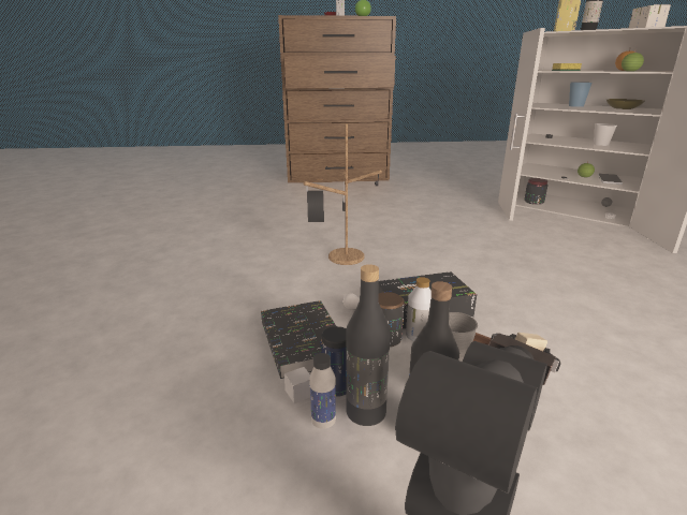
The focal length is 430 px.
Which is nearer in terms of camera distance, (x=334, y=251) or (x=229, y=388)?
(x=229, y=388)

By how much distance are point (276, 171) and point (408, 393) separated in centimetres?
242.2

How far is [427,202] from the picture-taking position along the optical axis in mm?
2057

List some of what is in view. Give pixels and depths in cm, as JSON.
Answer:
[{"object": "book", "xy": [295, 334], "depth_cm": 99.7}, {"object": "bottle", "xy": [322, 393], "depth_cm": 75.0}]

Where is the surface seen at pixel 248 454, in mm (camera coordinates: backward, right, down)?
(-733, -161, 334)

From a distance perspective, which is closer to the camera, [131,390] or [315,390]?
[315,390]

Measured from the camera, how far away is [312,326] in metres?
1.026

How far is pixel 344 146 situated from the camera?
7.619 feet

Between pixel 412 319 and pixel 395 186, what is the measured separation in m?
1.426

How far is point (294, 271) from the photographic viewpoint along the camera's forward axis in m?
1.372

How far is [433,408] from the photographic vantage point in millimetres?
359

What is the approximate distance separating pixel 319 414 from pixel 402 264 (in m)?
0.739

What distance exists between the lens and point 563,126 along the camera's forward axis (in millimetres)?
2014

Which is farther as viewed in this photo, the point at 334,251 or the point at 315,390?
the point at 334,251

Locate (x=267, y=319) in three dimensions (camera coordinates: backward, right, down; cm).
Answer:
(-105.6, -18.5, 15.1)

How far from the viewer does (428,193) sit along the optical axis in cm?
219.2

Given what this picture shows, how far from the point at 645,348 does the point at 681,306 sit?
0.287 meters

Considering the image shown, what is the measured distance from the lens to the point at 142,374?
0.920m
